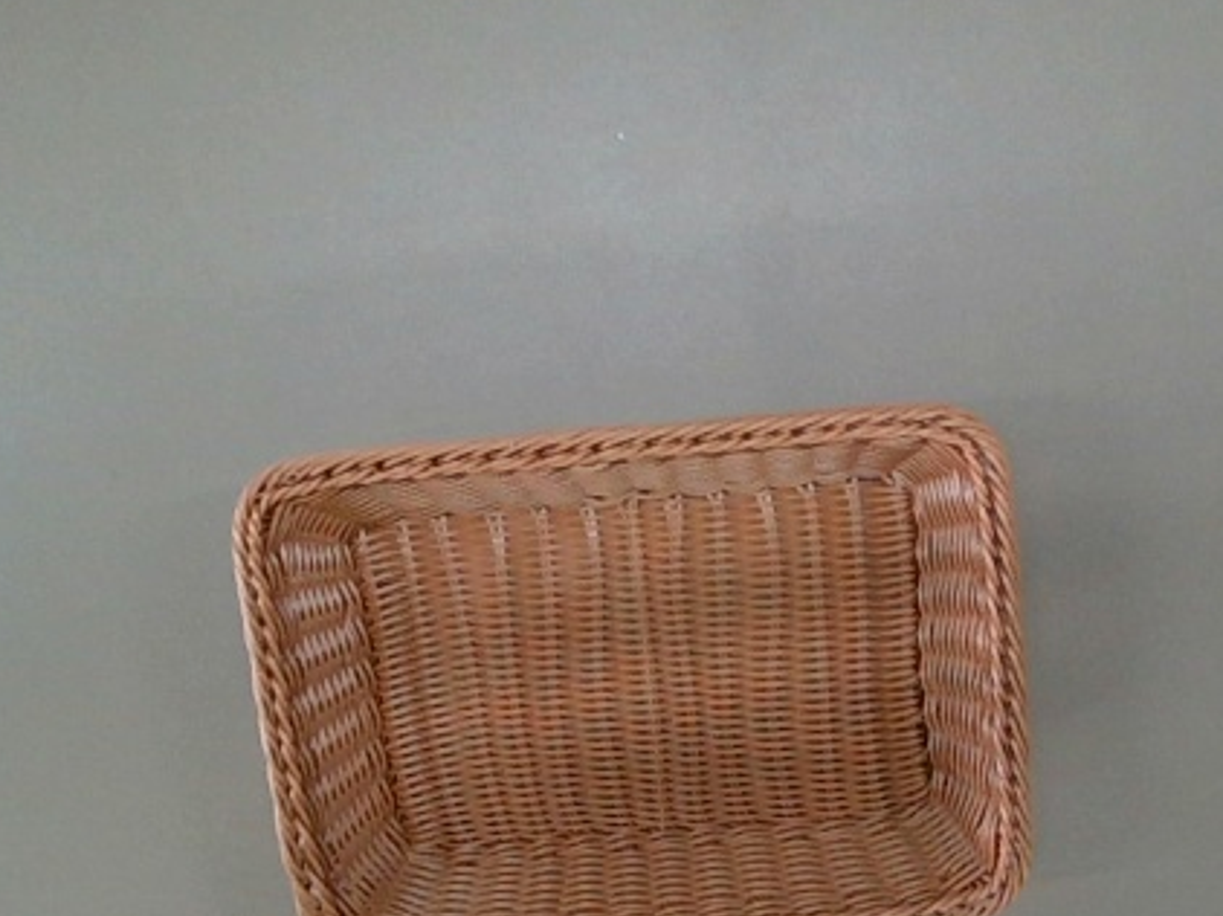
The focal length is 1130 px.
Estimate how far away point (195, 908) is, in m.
0.59
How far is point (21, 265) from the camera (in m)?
0.54
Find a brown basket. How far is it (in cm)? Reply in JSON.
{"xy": [627, 685], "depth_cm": 56.4}
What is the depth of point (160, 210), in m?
0.54
